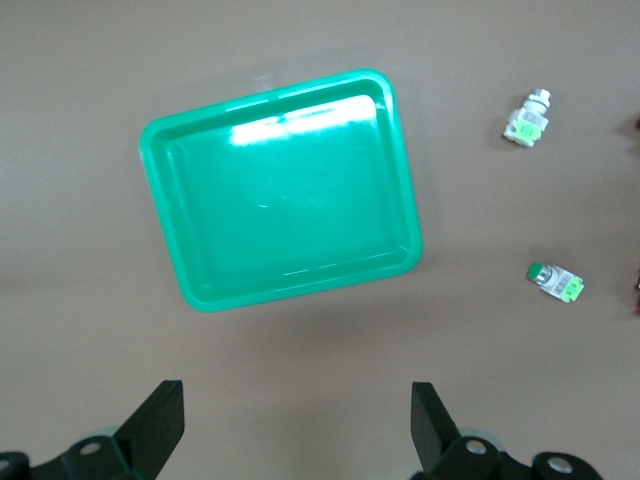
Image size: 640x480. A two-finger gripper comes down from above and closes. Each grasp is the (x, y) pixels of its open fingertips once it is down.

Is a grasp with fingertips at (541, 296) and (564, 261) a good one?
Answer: Yes

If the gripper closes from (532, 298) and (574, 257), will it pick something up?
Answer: Yes

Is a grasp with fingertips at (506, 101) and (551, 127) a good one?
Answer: Yes

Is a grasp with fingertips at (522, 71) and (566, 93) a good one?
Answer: No

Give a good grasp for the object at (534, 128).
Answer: [[505, 106], [548, 126]]

